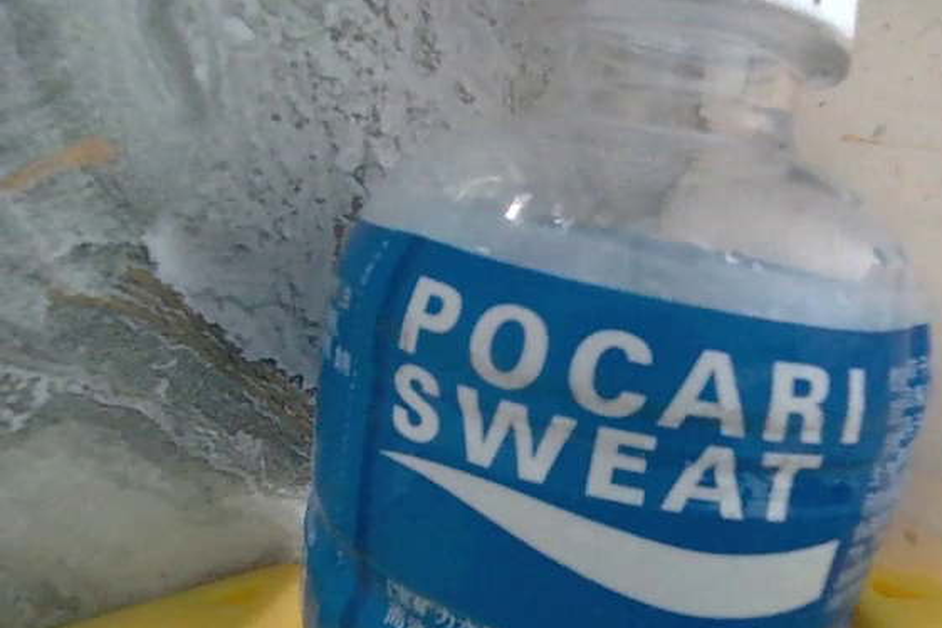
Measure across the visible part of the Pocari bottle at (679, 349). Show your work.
Real size ≈ 6.1 cm
Edges: (326, 349), (926, 349)
Apparent size = 926 - 326 = 600 px
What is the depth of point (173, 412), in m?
0.074
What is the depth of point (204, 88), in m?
0.065
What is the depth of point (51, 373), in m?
0.064
